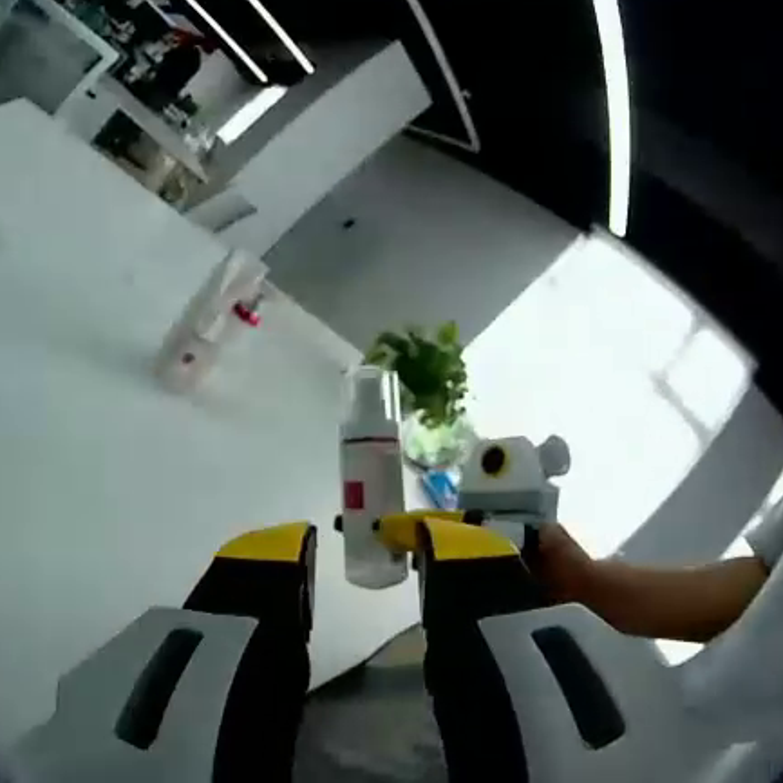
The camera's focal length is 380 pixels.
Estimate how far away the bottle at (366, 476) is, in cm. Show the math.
Actual span ≈ 3.3 cm
Endpoints: (341, 478), (403, 475)
Span in pixels = sqrt((403 - 341)^2 + (478 - 475)^2) = 62 px
Distance from the camera = focal length * actual span / span in pixels = 380 * 3.3 / 62 = 20.2 cm
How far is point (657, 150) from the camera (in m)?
1.726
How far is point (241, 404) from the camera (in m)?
0.557
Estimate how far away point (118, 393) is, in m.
0.335
